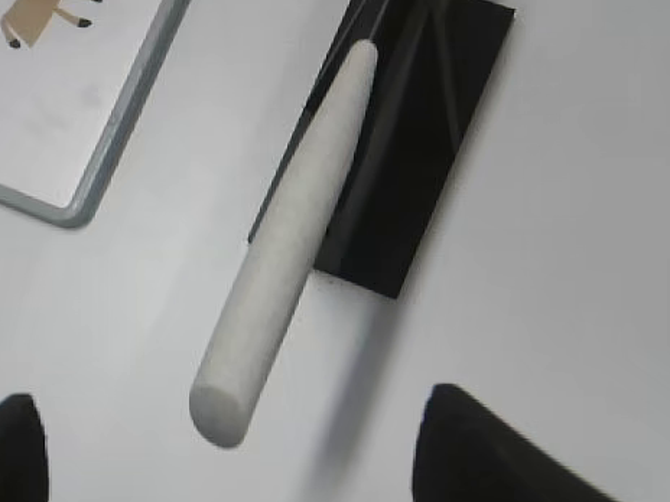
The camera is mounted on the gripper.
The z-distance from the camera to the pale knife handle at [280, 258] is 0.20 m.
